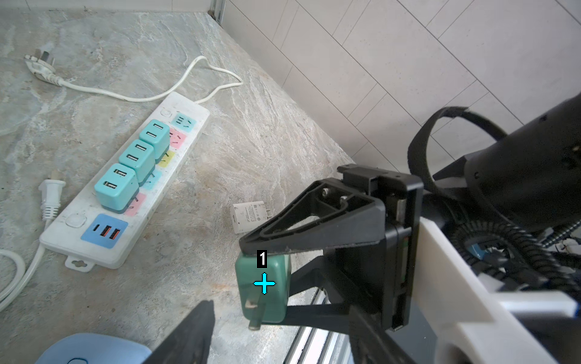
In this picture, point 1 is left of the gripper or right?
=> left
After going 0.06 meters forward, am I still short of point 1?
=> Nope.
